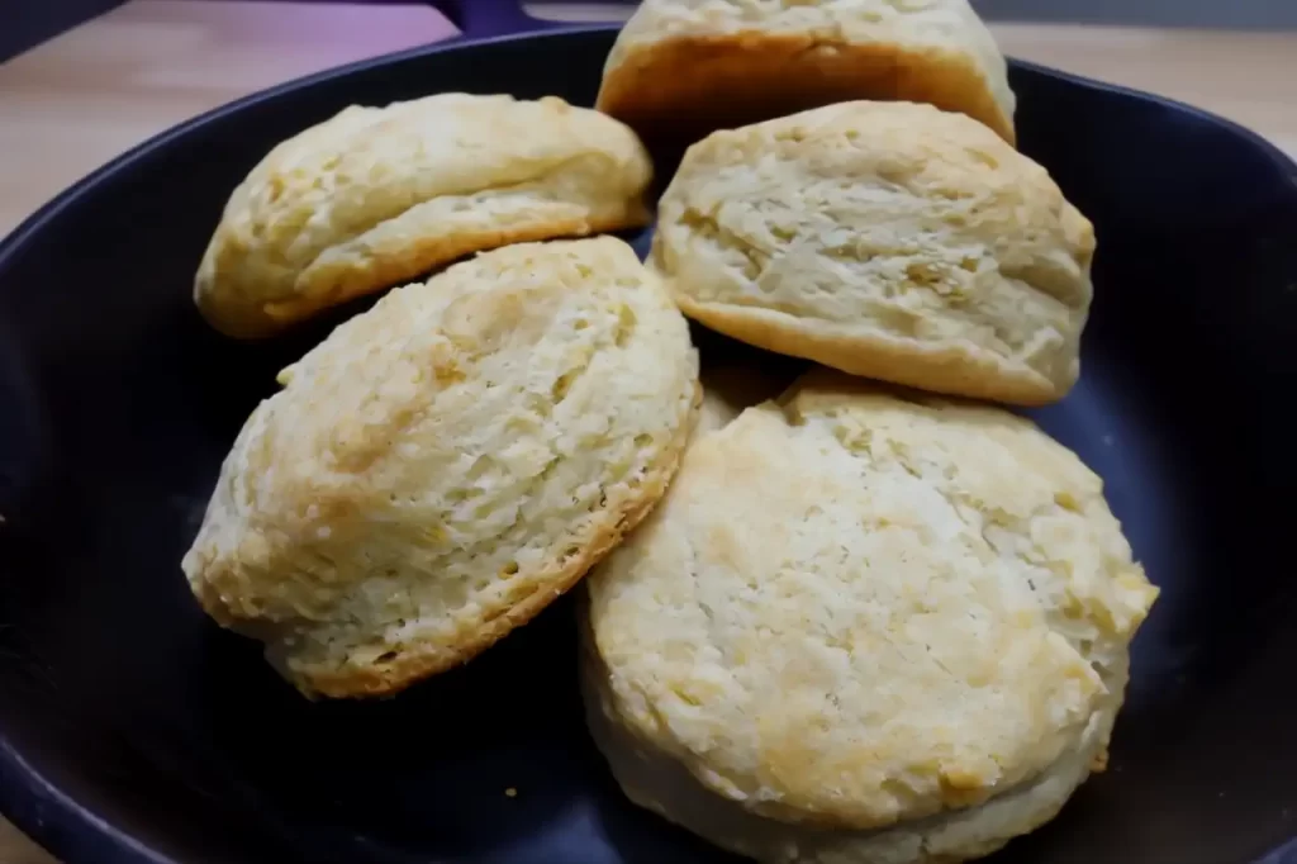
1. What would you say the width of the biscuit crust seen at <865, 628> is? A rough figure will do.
72 mm
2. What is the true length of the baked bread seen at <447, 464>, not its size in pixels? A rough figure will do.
70 mm
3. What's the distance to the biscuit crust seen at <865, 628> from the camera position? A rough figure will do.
193 mm
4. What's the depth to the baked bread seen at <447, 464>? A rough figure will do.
193 mm
